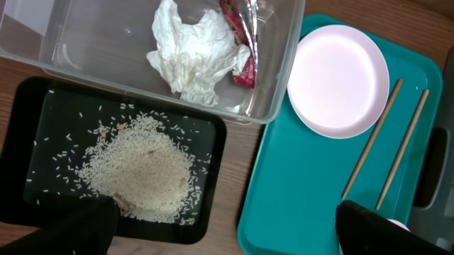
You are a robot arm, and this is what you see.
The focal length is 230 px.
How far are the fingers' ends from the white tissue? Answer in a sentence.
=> It measures 0.273 meters.
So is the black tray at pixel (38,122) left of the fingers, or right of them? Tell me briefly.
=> From what I can see, left.
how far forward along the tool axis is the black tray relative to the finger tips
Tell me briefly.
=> Something like 0.218 meters.
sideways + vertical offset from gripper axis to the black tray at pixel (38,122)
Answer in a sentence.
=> Move the gripper 0.264 meters left and 0.061 meters down.
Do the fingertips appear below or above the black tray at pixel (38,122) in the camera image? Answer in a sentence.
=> The fingertips appear below the black tray at pixel (38,122) in the camera image.
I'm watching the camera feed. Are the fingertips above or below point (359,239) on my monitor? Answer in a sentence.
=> In the picture, the fingertips are above point (359,239).
